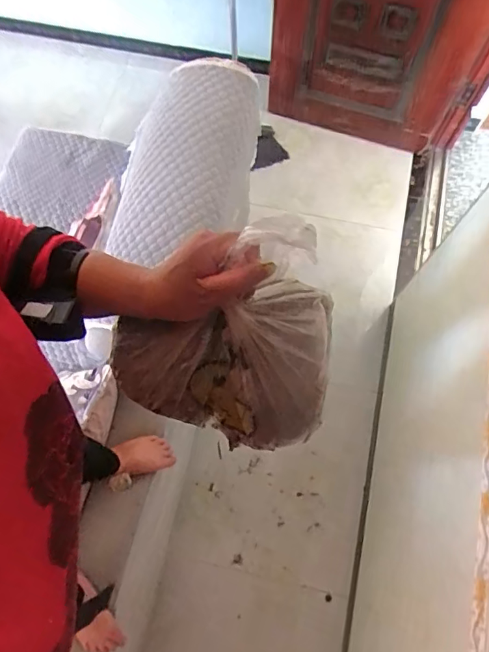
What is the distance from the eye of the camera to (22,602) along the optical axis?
244 mm

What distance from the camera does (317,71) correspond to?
2.137 metres

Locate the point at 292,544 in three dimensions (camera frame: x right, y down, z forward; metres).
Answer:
(0.191, 0.877, 1.903)

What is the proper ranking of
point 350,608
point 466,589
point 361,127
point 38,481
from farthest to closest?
point 361,127 > point 350,608 > point 466,589 > point 38,481

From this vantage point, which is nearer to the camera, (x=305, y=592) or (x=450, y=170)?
(x=305, y=592)

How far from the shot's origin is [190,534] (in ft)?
6.316

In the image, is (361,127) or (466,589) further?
(361,127)

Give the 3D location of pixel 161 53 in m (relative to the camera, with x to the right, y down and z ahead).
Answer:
(-0.417, -1.368, 2.389)

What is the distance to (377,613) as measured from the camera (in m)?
1.468

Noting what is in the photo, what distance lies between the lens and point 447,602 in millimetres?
1318

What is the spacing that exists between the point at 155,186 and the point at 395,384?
110.4 cm

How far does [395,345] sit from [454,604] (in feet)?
2.806

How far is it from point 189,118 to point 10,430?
122.3 centimetres

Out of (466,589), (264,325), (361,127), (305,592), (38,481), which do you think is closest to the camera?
(38,481)

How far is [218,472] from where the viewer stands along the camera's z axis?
2.028m

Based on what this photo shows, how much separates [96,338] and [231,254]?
92.7cm

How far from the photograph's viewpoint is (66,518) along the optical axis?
30.4 centimetres

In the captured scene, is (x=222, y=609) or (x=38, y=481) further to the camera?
(x=222, y=609)

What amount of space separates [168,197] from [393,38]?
125.0 centimetres

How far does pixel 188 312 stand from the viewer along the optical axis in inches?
14.83

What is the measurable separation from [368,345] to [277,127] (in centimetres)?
119.9

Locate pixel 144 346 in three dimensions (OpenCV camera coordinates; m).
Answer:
(-0.086, 0.018, 0.409)

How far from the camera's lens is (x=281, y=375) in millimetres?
392
